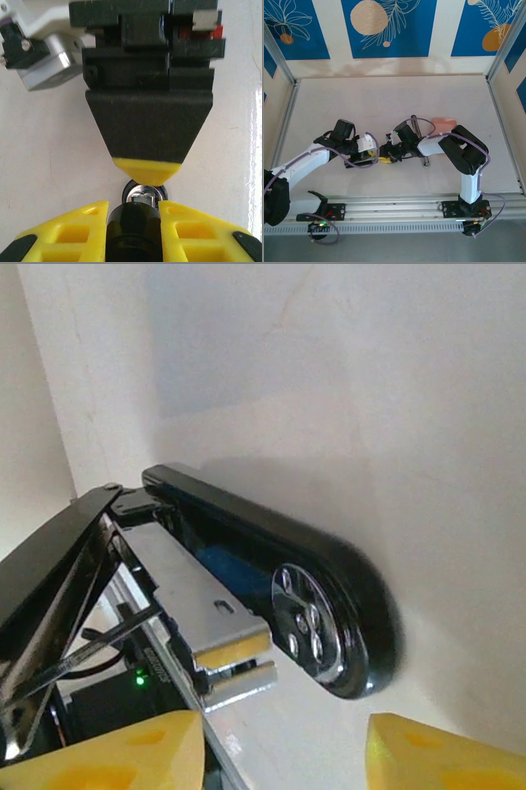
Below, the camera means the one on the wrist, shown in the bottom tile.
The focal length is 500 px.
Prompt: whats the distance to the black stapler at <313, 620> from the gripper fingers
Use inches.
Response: I'd put it at 0.9 inches.

